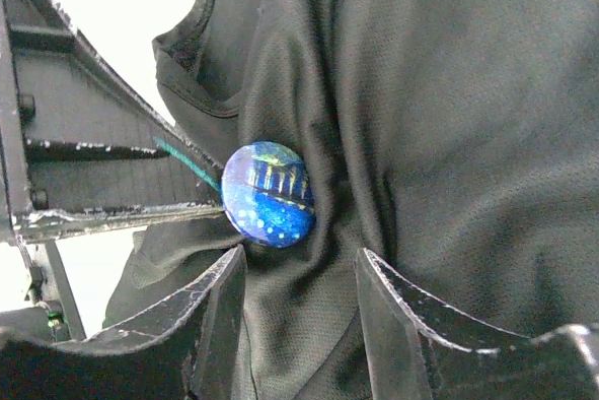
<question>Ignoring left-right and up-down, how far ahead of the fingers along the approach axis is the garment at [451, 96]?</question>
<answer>About 3.6 cm</answer>
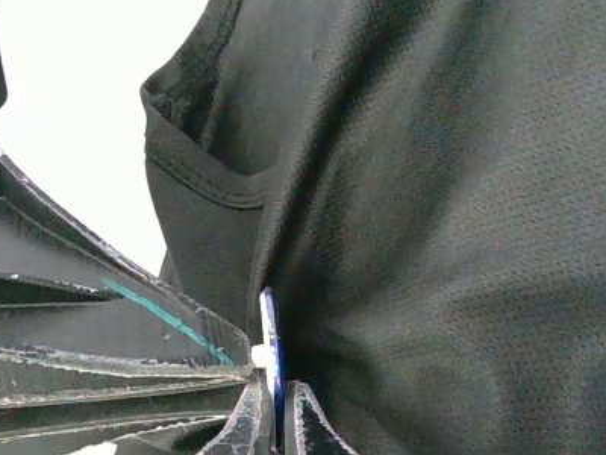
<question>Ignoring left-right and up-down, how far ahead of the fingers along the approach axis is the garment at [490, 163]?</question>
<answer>About 3.3 cm</answer>
